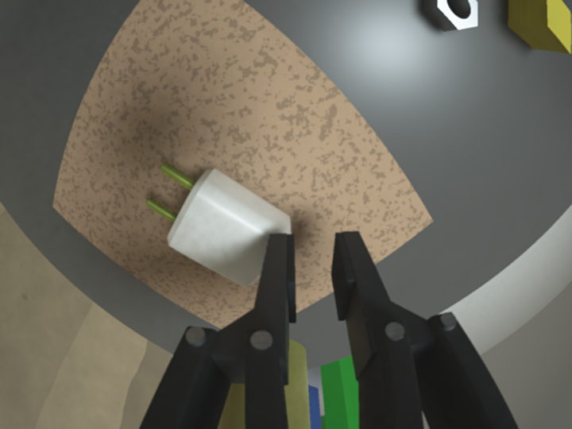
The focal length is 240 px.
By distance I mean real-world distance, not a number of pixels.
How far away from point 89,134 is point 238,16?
0.290ft

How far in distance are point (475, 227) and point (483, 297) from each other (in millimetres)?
2262

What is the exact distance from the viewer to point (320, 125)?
88 millimetres

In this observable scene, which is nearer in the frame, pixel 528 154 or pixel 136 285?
pixel 528 154

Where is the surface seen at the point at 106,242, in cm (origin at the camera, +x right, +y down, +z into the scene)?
(-11.2, 1.8, 11.9)

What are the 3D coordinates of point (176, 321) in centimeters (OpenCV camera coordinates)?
(-10.5, 10.3, 19.8)

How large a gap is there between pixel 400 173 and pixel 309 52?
0.227 feet

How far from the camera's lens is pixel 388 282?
0.553 feet

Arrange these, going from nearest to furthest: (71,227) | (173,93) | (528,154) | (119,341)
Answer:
(173,93), (528,154), (71,227), (119,341)

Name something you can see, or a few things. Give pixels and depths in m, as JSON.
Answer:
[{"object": "nut", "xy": [447, 18], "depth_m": 0.066}, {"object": "box", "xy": [238, 125], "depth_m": 0.088}, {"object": "plug", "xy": [222, 224], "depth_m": 0.083}]

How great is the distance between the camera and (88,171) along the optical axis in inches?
3.72

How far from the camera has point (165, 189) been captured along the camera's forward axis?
102mm

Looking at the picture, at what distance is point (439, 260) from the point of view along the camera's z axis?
0.159 m

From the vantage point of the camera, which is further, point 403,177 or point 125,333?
point 125,333

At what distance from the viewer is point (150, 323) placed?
8.05 inches

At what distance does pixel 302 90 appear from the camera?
8.1 cm

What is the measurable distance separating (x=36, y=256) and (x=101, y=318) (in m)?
0.206

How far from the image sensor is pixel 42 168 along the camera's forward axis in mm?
113
